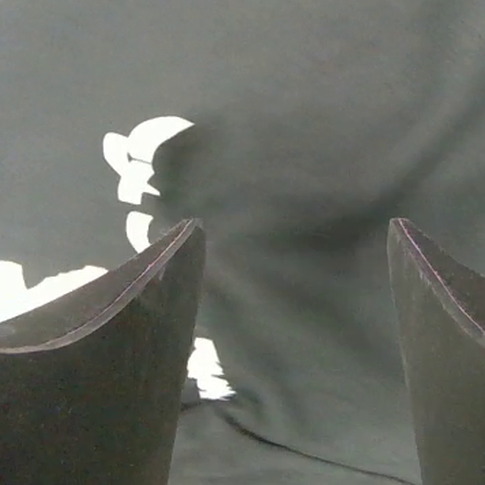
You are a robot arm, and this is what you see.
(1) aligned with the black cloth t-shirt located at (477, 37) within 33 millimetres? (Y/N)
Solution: N
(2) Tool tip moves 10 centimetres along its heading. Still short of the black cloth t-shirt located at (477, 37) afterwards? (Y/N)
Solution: N
